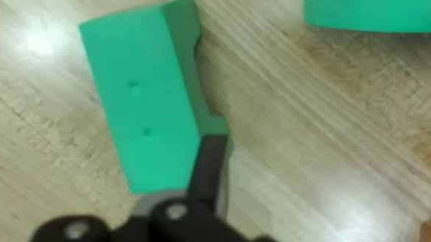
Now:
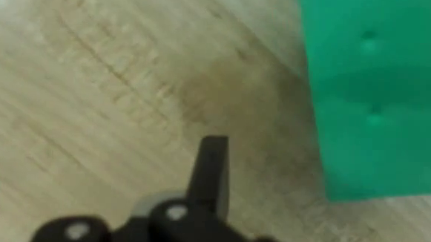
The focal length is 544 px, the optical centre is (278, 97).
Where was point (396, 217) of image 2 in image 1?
hidden
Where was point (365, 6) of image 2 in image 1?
[120, 62]
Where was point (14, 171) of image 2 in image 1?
out of view
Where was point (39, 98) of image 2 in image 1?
out of view
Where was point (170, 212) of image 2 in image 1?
on the gripper
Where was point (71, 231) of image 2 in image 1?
on the gripper
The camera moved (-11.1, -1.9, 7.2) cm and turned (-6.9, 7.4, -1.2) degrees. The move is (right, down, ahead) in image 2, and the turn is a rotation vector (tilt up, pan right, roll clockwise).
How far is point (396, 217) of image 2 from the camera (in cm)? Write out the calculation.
In image 1: hidden, so can't triangulate
Estimated depth ≈ 19.8 cm
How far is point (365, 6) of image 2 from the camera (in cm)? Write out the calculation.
In image 1: (120, 62)
Lens distortion: small
With the camera's turn undone = (120, 62) rotated by (6.9, -7.4, 1.2) degrees = (39, -12)
Parallax in x = 39 − 365 = -326 px
Pixels from centre = 39 − 278 = -239 px
Depth = (focal length × move right − pixels from centre × move ahead) / parallax = (544 × (-11.1) − (-239) × 7.2) / (-326) = (-6038.4 − (-1720.8)) / (-326) = -4317.6 / (-326) = 13.2 cm
